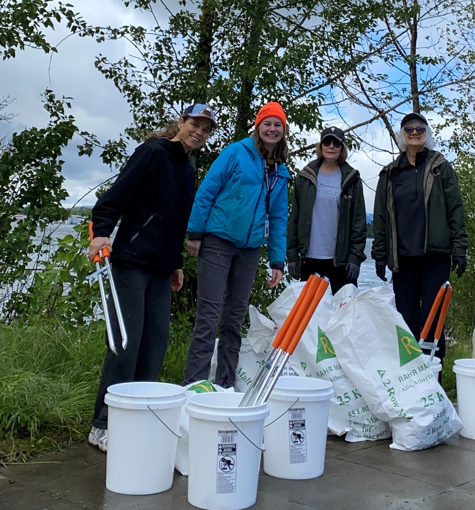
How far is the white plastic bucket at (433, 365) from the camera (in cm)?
375.4
